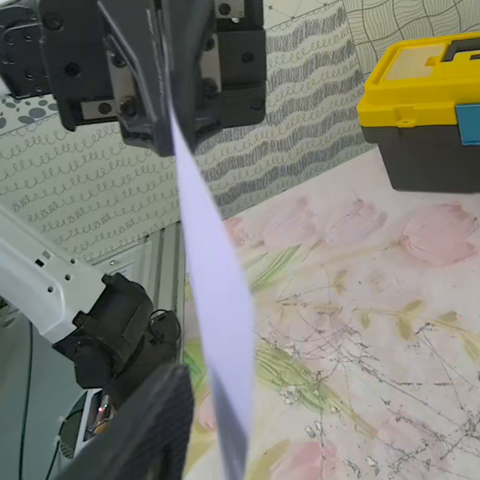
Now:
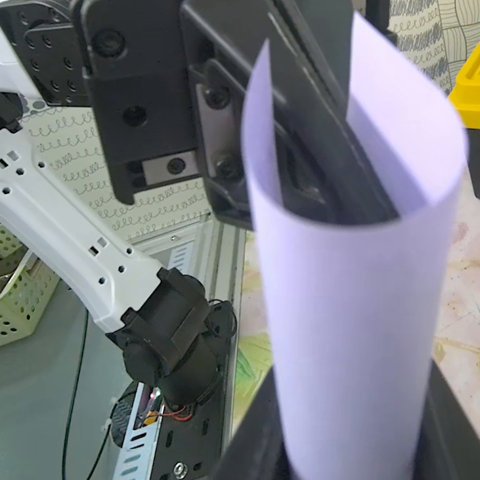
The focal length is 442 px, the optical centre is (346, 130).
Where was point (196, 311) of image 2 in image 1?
[142, 310]
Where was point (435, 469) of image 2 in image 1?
on the gripper
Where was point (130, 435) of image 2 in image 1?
[81, 446]
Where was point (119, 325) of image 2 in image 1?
[70, 329]
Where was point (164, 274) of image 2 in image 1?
[108, 279]
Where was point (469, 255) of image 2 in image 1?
[389, 237]
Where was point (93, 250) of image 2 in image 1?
[39, 263]
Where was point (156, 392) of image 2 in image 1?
[105, 401]
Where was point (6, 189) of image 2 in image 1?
out of view
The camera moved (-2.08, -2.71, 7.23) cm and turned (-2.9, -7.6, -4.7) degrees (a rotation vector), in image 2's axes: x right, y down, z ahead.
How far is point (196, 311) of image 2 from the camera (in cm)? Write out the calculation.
Same point in image 1: (142, 310)
Lens distortion: small, but non-square pixels can throw off triangulation
Depth ≈ 47.3 cm
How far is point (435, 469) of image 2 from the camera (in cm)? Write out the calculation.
Same point in image 1: it moves with the camera, so can't triangulate
Depth ≈ 6.9 cm
